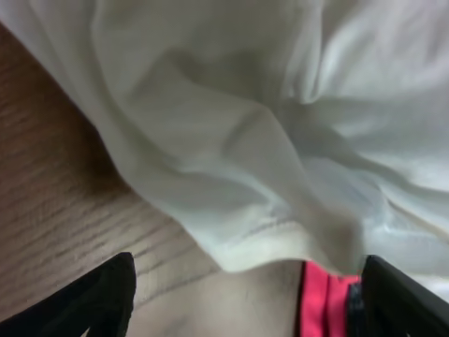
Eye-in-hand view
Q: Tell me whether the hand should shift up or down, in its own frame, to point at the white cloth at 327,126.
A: up
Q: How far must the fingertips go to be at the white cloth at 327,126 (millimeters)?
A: approximately 75 millimetres
